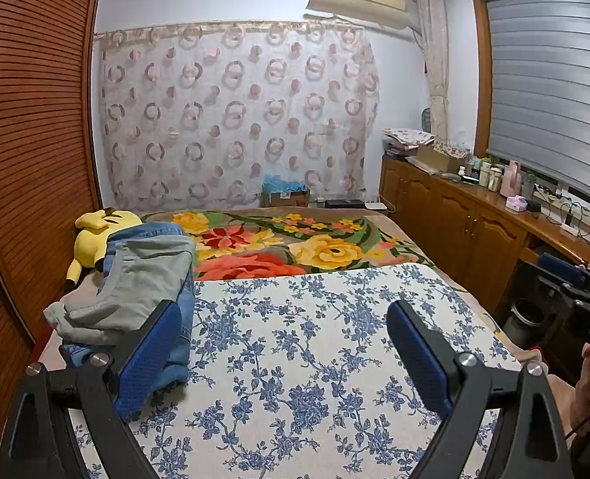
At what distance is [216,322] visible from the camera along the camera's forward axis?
0.399 m

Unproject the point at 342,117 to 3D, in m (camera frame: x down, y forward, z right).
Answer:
(-0.996, 2.042, 0.398)

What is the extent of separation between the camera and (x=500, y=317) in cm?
123.4

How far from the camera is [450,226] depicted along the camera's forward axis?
1.573m

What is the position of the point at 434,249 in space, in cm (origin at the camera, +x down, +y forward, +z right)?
(7.6, 173.9, 99.1)

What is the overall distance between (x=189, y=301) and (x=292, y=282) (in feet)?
0.740

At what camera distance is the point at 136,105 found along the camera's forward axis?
5.401 ft

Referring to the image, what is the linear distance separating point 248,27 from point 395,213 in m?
1.956

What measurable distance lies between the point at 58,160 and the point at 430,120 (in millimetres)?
2570

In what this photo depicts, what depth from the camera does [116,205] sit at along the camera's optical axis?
76.71 inches

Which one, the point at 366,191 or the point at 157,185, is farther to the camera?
the point at 366,191

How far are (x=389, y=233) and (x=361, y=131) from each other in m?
1.136

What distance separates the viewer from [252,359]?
0.343m

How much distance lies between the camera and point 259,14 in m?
1.554

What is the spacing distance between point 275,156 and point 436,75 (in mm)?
1571

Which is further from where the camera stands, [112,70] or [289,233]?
[112,70]

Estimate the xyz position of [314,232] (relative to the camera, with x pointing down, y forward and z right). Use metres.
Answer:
(-0.037, 1.351, 0.095)

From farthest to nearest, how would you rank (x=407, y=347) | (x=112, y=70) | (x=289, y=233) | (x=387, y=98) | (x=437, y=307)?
(x=387, y=98) > (x=112, y=70) > (x=289, y=233) > (x=437, y=307) > (x=407, y=347)

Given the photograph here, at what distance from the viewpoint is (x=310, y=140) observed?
2088mm

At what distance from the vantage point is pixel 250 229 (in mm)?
1322

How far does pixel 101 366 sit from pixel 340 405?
11.75 inches

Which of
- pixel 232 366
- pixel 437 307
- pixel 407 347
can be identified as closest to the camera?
pixel 407 347
